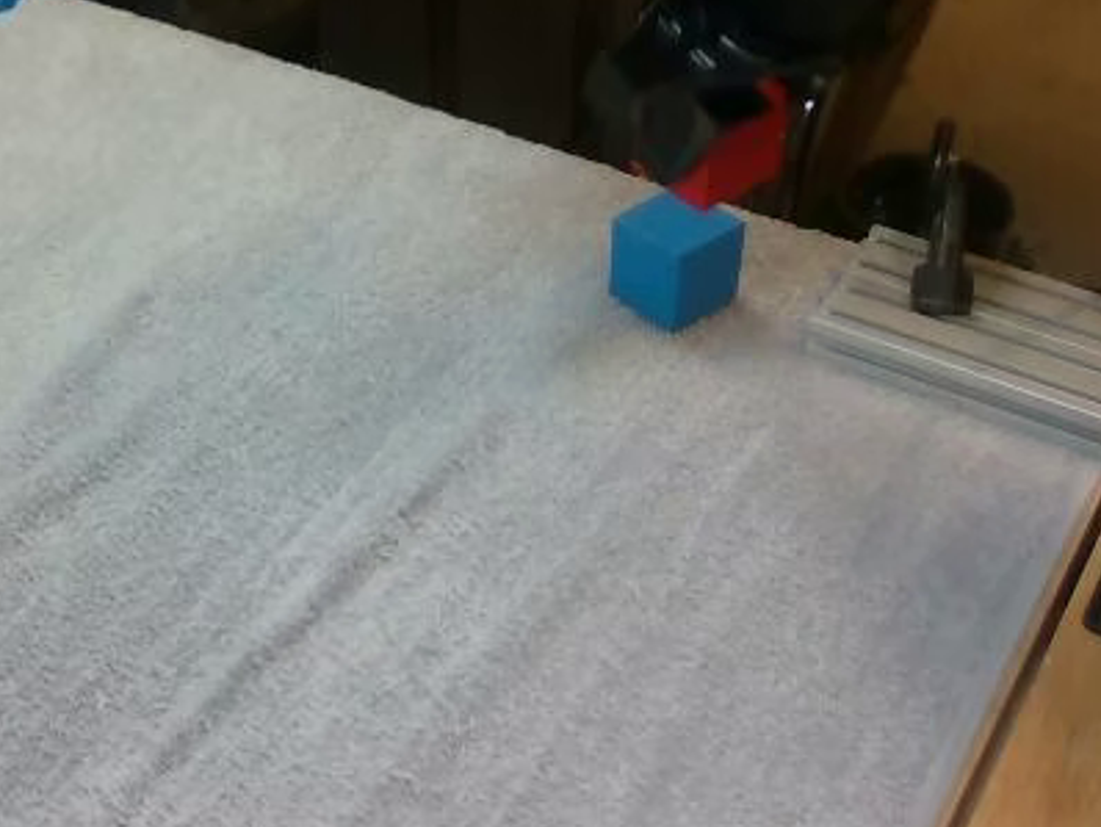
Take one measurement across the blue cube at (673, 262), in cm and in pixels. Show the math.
Physical span ≈ 5.6 cm
Edge pixels: (608, 253), (740, 272)
Apparent span = √((740 − 608)² + (272 − 253)²) = 133 px
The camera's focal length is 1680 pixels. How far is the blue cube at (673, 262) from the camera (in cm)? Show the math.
Depth = focal length × physical span ÷ apparent span = 1680 × 5.6 ÷ 133 = 70.7 cm
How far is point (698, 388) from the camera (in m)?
0.700
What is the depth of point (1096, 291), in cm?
70.4
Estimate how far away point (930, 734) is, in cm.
55.6
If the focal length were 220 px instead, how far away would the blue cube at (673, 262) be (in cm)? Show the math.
Depth = focal length × physical span ÷ apparent span = 220 × 5.6 ÷ 133 = 9.3 cm
